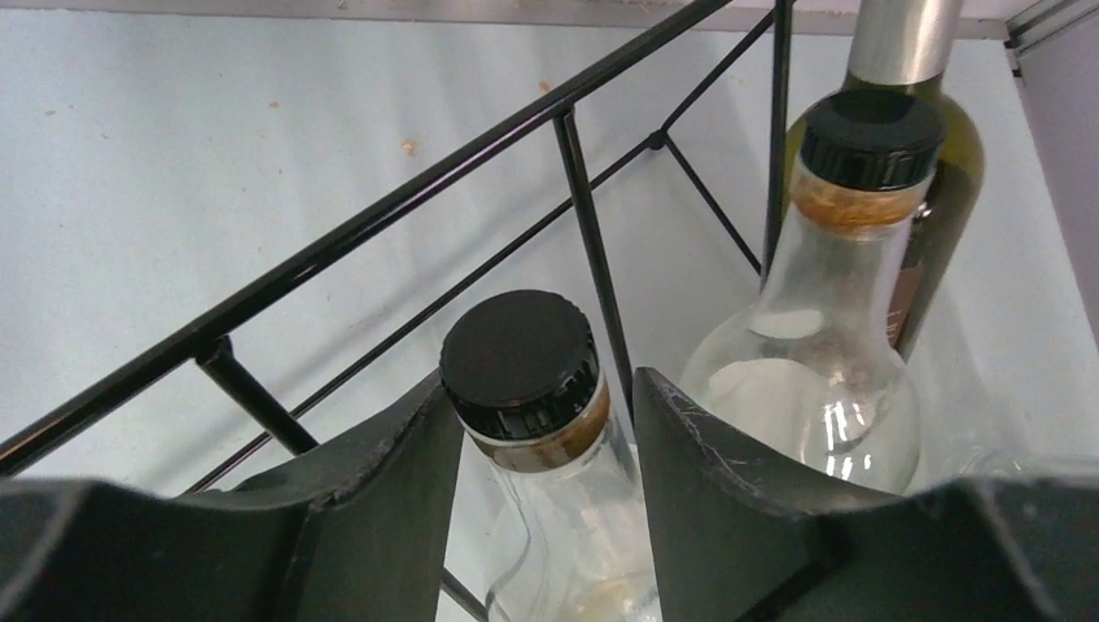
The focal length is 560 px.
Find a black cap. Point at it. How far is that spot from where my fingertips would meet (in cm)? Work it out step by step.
Where the fingertips would meet: at (544, 378), depth ≈ 14.9 cm
Black cap: at (520, 363), depth ≈ 9.8 cm
Forward = object depth - fingertip depth = 9.8 - 14.9 = -5.1 cm
Right of the fingertips ≈ -0.3 cm
Down from the fingertips ≈ -0.9 cm
Total distance = √(forward² + right² + down²) = √((-5.1)² + (-0.3)² + (-0.9)²) = 5.2 cm
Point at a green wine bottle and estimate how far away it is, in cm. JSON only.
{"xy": [902, 42], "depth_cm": 17.2}
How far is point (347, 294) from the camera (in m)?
0.299
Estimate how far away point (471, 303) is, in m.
0.318
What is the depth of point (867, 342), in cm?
16.4
